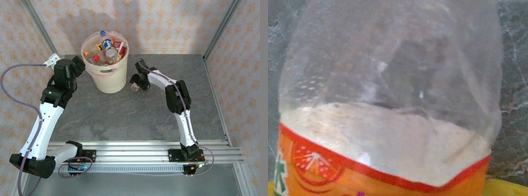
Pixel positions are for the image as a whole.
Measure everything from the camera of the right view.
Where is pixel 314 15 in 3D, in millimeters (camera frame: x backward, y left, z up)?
(-99, 34, 34)

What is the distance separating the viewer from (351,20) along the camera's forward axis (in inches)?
3.55

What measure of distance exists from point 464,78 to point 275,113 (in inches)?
3.69

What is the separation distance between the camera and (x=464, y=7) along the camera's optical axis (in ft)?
0.265

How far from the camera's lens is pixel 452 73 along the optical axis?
8.1 cm

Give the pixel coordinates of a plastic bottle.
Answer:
(389, 106)

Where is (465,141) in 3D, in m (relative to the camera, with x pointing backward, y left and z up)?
(-0.062, -0.017, -0.011)

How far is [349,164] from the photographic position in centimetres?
5.4

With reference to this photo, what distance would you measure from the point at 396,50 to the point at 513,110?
0.045 meters

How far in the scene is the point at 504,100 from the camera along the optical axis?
0.276 feet

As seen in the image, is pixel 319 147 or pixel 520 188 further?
pixel 520 188

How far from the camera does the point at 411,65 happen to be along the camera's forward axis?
80mm

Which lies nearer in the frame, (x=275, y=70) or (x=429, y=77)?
(x=429, y=77)

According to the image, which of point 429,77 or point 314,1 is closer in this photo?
point 429,77

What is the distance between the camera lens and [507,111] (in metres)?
0.085

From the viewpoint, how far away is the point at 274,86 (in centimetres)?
11.9

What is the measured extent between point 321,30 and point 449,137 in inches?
2.55

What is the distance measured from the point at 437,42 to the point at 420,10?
0.013 meters
